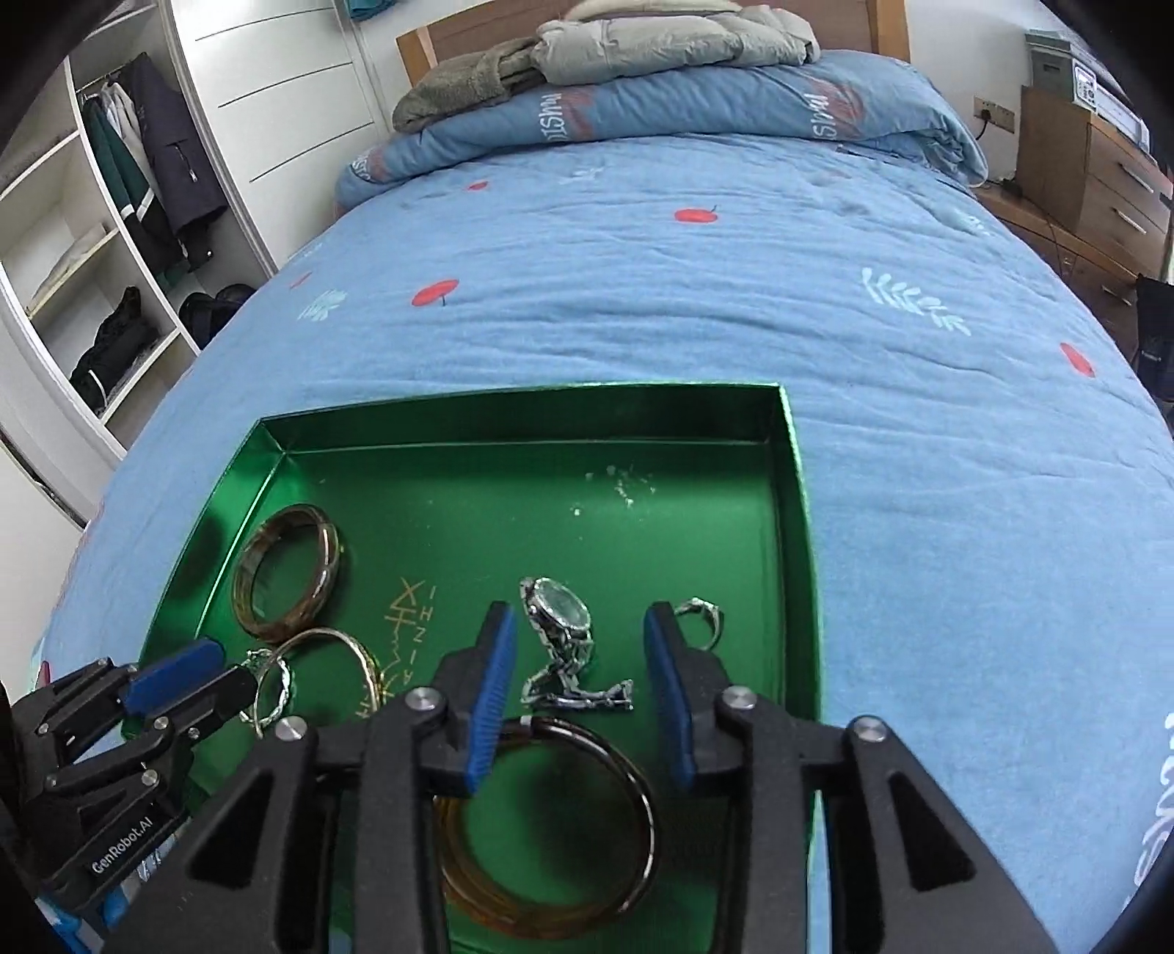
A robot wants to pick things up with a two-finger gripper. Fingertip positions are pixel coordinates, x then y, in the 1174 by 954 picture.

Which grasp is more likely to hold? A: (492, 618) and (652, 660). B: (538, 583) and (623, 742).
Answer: A

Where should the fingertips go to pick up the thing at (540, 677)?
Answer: [[487, 648], [675, 664]]

